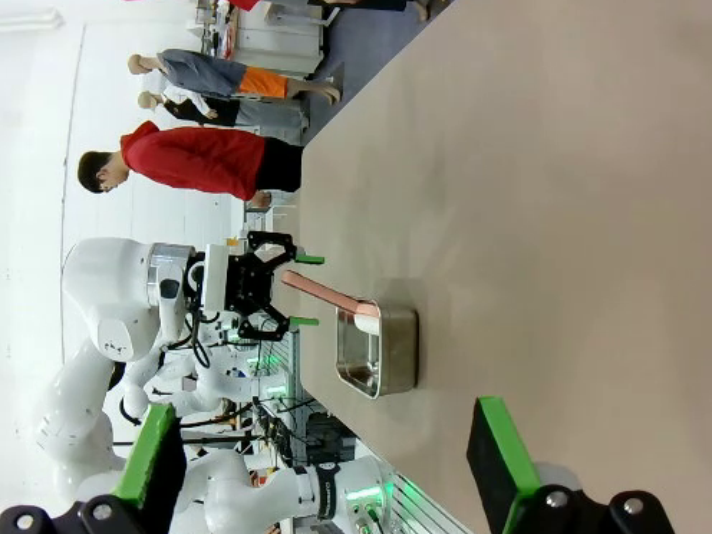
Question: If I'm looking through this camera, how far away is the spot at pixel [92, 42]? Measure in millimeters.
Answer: 4128 mm

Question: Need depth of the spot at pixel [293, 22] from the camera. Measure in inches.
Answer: 150.4 in

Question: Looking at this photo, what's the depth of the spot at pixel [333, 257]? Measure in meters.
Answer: 1.008 m

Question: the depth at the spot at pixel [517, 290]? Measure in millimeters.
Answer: 457 mm

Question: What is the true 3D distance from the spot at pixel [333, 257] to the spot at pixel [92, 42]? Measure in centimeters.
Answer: 445.4 cm

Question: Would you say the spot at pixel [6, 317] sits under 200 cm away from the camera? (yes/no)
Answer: no

